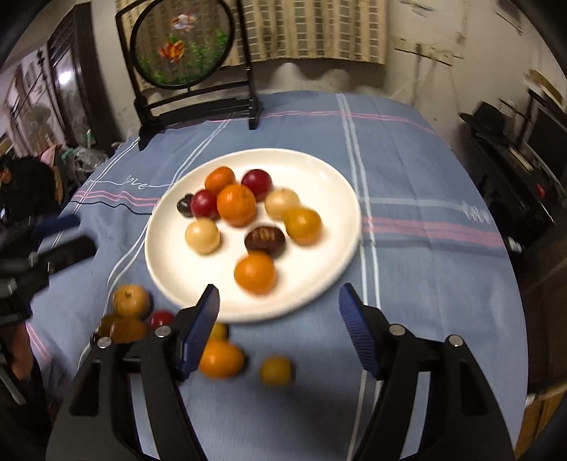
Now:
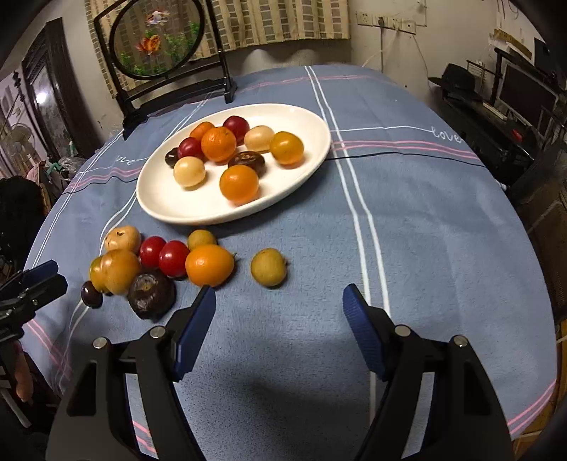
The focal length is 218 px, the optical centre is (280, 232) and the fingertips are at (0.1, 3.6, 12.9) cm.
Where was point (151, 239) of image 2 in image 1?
[159, 313]
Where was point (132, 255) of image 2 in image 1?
[140, 323]
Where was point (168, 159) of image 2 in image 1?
[181, 207]
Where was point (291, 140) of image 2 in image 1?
[312, 220]
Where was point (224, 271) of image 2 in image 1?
[233, 369]
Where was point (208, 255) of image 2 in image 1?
[218, 354]
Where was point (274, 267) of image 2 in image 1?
[282, 380]
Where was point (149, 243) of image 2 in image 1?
[157, 317]
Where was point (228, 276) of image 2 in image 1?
[237, 373]
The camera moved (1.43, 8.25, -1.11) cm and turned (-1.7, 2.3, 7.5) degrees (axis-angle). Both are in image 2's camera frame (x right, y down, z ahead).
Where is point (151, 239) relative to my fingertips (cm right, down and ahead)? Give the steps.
In image 1: (159, 313)
Lens distortion: too large to triangulate
Depth ≈ 18.4 cm
Right of the camera ≈ -12.5 cm
Down from the camera ≈ 0.7 cm
Offset = (right, down, depth) - fingertips = (-12.5, 0.7, 18.4) - (0.1, 3.6, 12.9) = (-12.6, -2.9, 5.5) cm
Would closing now pinch that exact spot? no
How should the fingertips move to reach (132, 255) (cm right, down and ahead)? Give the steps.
In image 1: (140, 323)
Lens distortion: too large to triangulate
Depth ≈ 17.3 cm
Right of the camera ≈ -14.2 cm
Down from the camera ≈ 2.3 cm
Offset = (right, down, depth) - fingertips = (-14.2, 2.3, 17.3) - (0.1, 3.6, 12.9) = (-14.3, -1.3, 4.4) cm
Would closing now pinch that exact spot? no
